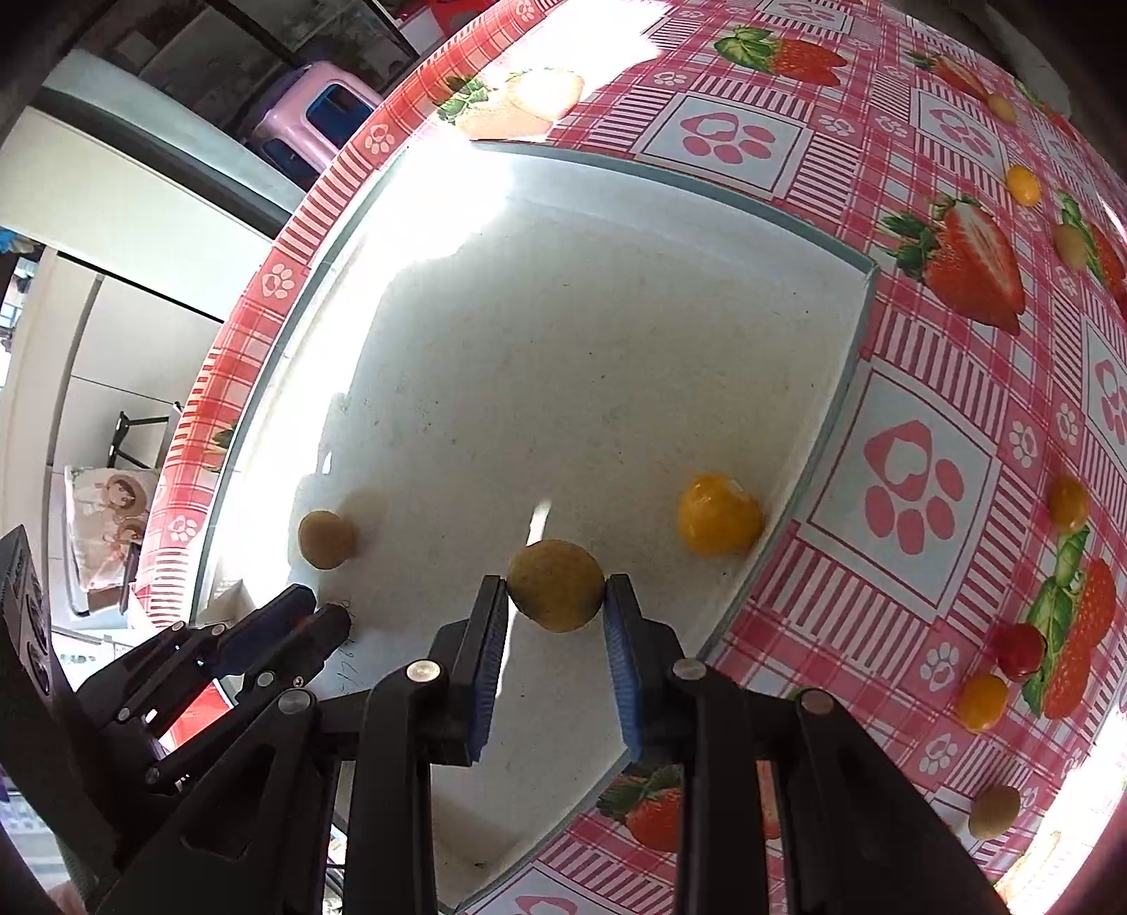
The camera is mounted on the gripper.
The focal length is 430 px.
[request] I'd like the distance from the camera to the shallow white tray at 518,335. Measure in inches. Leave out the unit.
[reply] 6.3
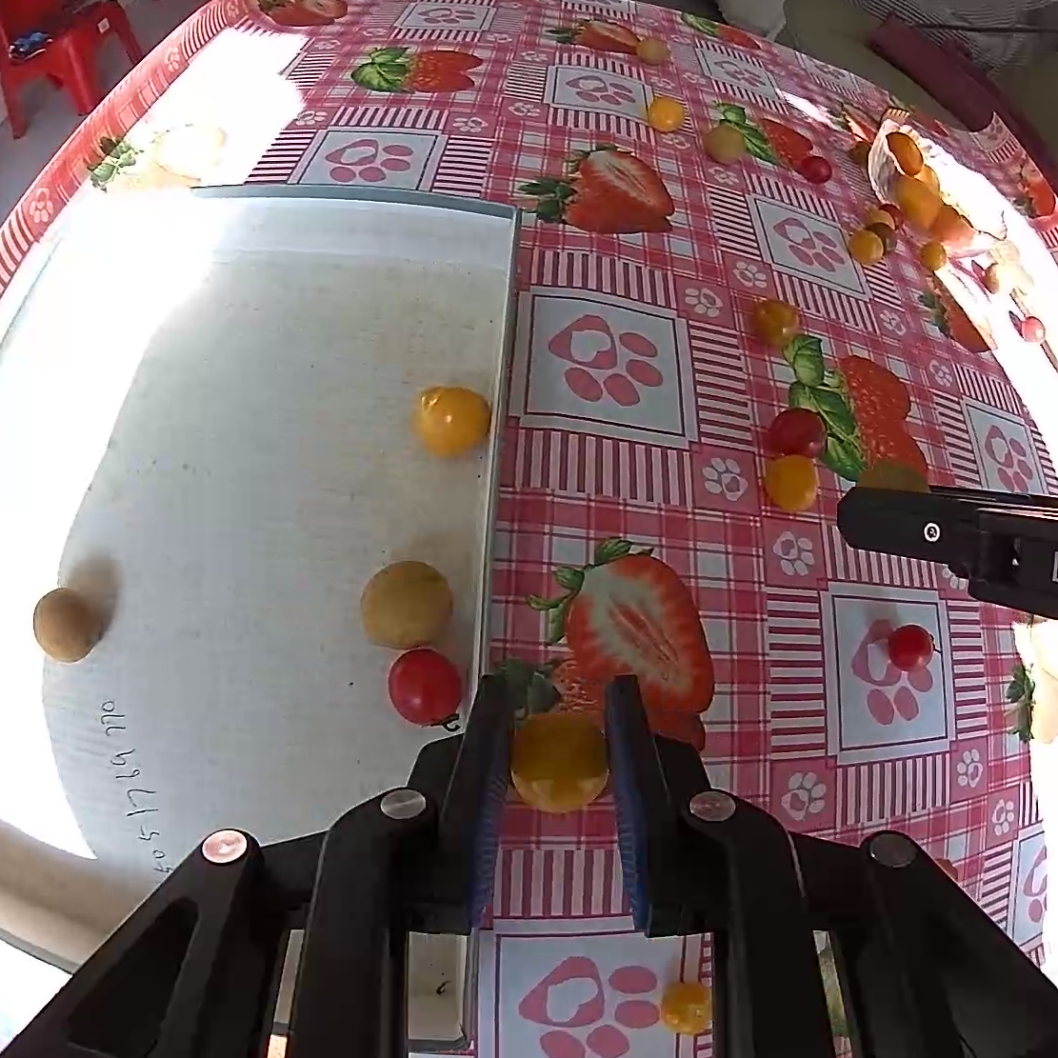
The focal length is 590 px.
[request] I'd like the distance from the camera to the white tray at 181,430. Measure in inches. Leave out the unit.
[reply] 7.1
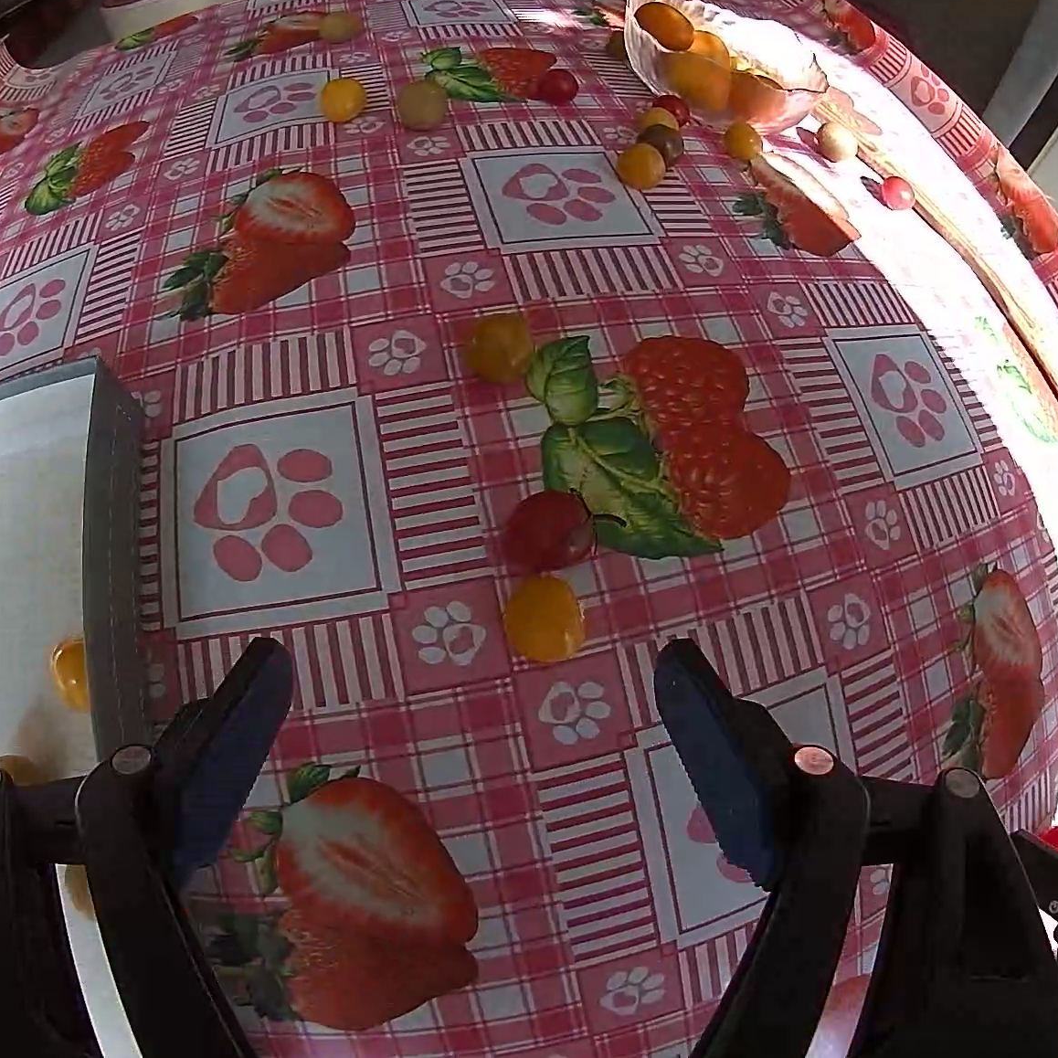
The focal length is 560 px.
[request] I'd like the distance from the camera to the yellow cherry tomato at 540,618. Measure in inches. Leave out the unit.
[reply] 5.4
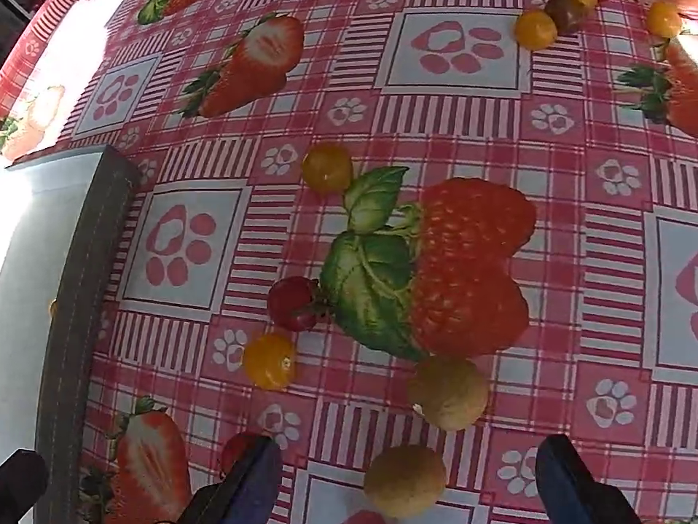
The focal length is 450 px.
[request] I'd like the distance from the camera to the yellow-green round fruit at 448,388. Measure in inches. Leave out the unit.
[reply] 5.6
